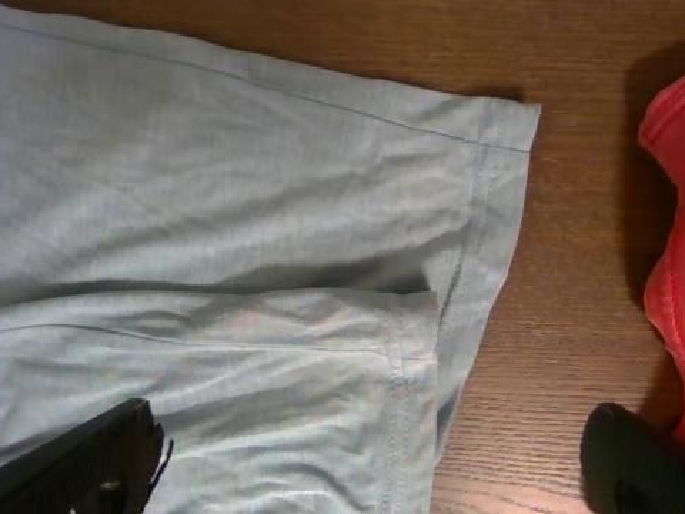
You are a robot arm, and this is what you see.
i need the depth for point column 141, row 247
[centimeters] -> Around 21 centimeters.
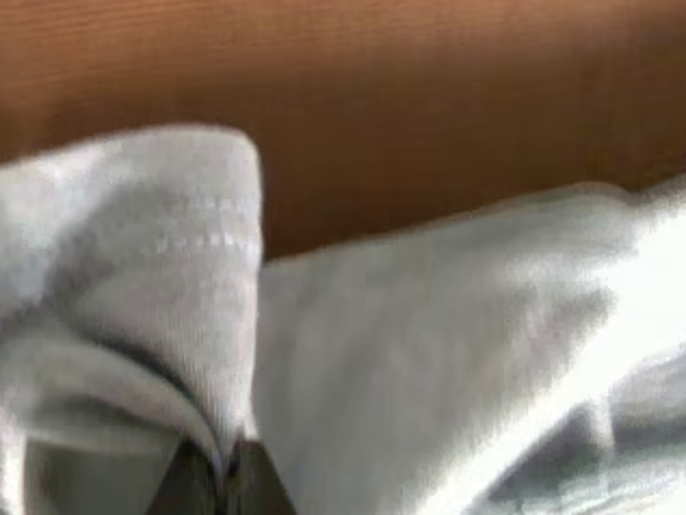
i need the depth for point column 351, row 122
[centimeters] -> Around 25 centimeters.
